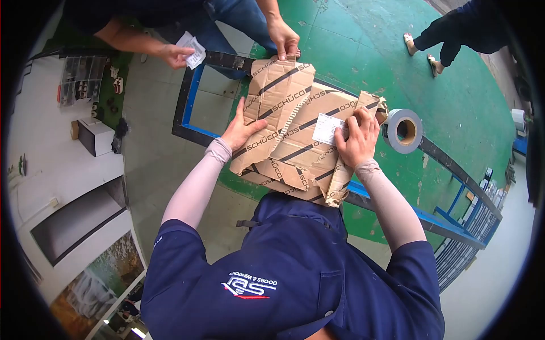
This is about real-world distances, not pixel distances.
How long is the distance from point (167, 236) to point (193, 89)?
0.538m

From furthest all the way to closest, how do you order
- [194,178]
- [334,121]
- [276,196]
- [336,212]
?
[276,196] > [336,212] > [334,121] > [194,178]

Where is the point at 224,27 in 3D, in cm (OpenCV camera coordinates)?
(-39.7, -107.9, 101.9)

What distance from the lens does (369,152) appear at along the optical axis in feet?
1.335

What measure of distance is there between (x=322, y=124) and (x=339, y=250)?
318mm

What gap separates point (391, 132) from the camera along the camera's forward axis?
1.421ft

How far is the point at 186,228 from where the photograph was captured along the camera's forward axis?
287 mm

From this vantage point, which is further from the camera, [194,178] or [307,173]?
[307,173]

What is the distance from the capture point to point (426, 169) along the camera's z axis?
1149 millimetres

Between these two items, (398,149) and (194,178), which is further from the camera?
(398,149)

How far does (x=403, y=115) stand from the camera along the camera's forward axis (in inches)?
16.11

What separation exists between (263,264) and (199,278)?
3.62 inches

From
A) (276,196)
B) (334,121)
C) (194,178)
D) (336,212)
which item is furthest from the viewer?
(276,196)

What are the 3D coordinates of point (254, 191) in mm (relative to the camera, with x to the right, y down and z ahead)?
(-187, 248, 1574)

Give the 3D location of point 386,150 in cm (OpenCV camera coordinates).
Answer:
(90.6, -11.1, 121.1)

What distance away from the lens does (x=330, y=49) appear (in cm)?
105.9

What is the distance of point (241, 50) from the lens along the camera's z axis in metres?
1.156

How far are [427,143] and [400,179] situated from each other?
3.218 ft

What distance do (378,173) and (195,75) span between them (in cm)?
67.4

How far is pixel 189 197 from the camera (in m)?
0.343

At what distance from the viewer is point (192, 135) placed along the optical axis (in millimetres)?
603

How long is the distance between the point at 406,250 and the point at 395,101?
131.4cm

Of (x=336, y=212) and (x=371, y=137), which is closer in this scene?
(x=371, y=137)
